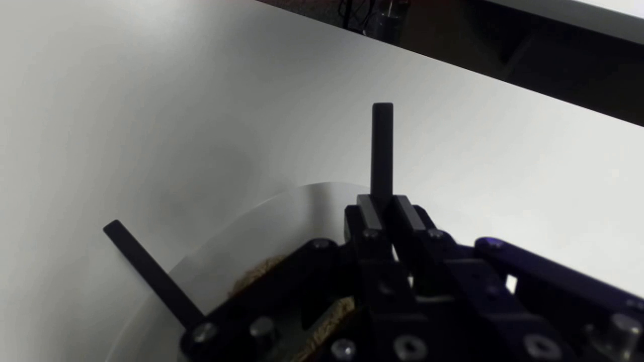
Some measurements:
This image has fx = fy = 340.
Between pixel (x=322, y=68) and the smooth white bowl at (x=261, y=227), the lens is nearest to the smooth white bowl at (x=261, y=227).
Pixel (x=20, y=263) lies at roughly 0.231 meters from the camera.
Along the camera's viewing axis, pixel (x=113, y=161) is 0.268 meters out.
Pixel (x=177, y=293) has a depth from the camera of 0.181 meters.
In this image, the depth of pixel (x=455, y=178) is roughly 0.262 meters.
The distance from the camera to pixel (x=605, y=232) is 0.243 meters.
From where the picture was taken, pixel (x=160, y=170) is about 0.264 meters away.
Between pixel (x=455, y=178) and the smooth white bowl at (x=261, y=227), the distance is 0.151 meters.
